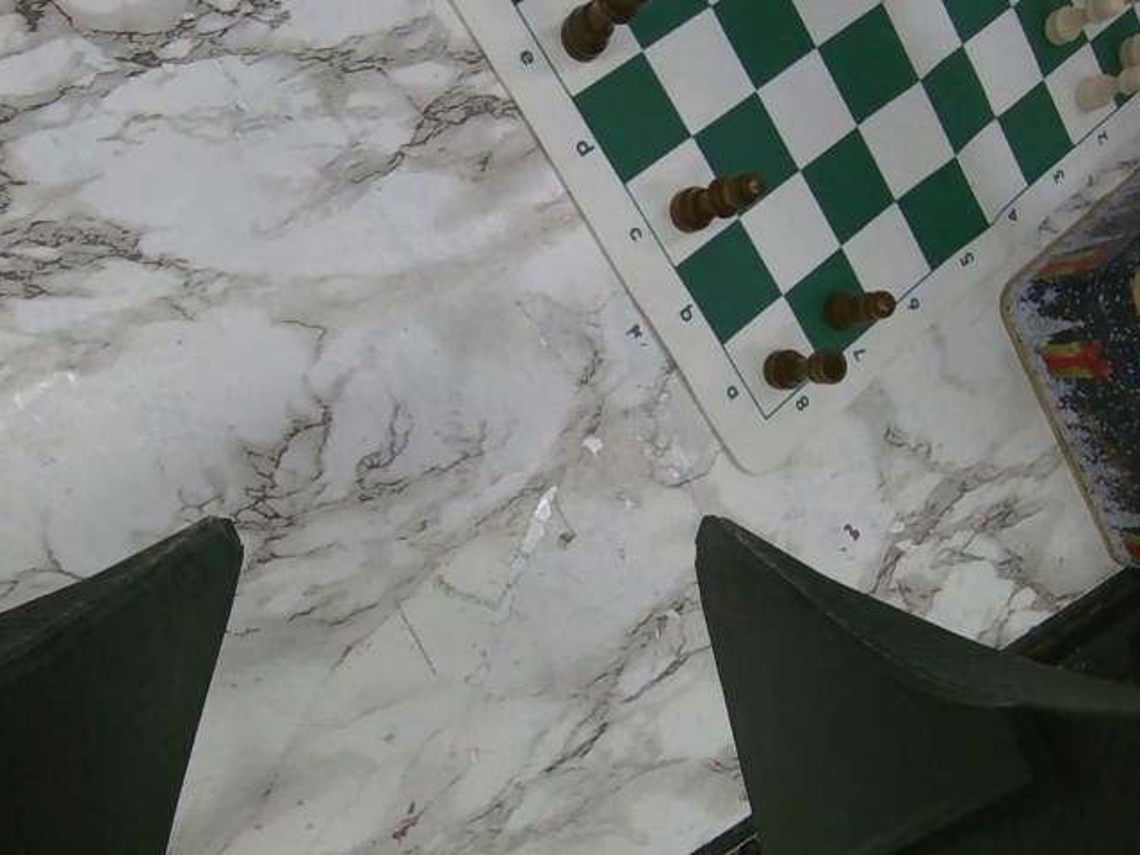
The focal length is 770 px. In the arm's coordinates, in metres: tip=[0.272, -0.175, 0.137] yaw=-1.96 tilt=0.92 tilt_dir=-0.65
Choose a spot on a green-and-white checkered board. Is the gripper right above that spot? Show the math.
Green-and-white checkered board: at (896, 105)
Where the gripper would land: (362, 494)
Offset right in the picture: about 0.230 m
Offset up in the picture: about 0.164 m
Picture right, in the arm's axes = (cos(yaw), sin(yaw)) = (cos(-1.96), sin(-1.96)) = (-0.379, -0.925)
Picture up, in the arm's axes = (-sin(yaw), cos(yaw)) = (0.925, -0.379)
Move = offset right * picture right + offset up * picture up = 0.230 * (-0.379, -0.925) + 0.164 * (0.925, -0.379) = (0.065, -0.275) m
Goal = tip + move = (0.272, -0.175) + (0.065, -0.275) = (0.337, -0.450) m
Distance to move = sqrt(0.065^2 + (-0.275)^2) = 0.283 m
Lined up (within 0.02 m)? 0.283 >= 0.02, so no
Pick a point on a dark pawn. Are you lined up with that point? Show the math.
Dark pawn: at (702, 203)
Where the gripper would land: (362, 494)
Offset right in the picture: about 0.122 m
Offset up in the picture: about 0.105 m
Picture right, in the arm's axes = (cos(yaw), sin(yaw)) = (cos(-1.96), sin(-1.96)) = (-0.379, -0.925)
Picture up, in the arm's axes = (-sin(yaw), cos(yaw)) = (0.925, -0.379)
Move = offset right * picture right + offset up * picture up = 0.122 * (-0.379, -0.925) + 0.105 * (0.925, -0.379) = (0.051, -0.153) m
Goal = tip + move = (0.272, -0.175) + (0.051, -0.153) = (0.323, -0.328) m
Distance to move = sqrt(0.051^2 + (-0.153)^2) = 0.161 m
Lined up (within 0.02 m)? 0.161 >= 0.02, so no
